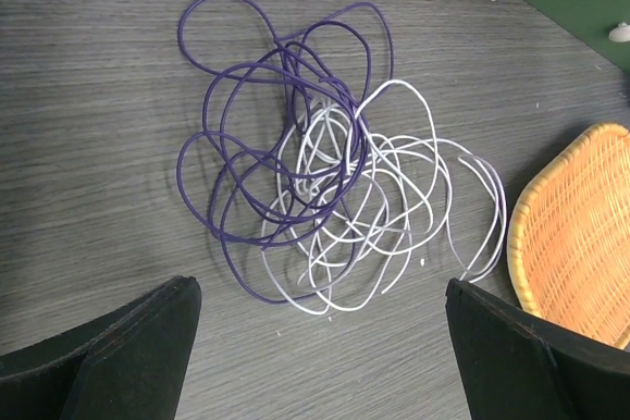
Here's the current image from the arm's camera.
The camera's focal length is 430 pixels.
Q: Which half of the photo, left or right, would you crop off to get rid of the part of the green box located at (588, 4)?
[1] right
[2] left
A: 1
Q: Want the green box located at (588, 4) closer to the image centre? Push it from which side, right or left?
[1] right
[2] left
A: 1
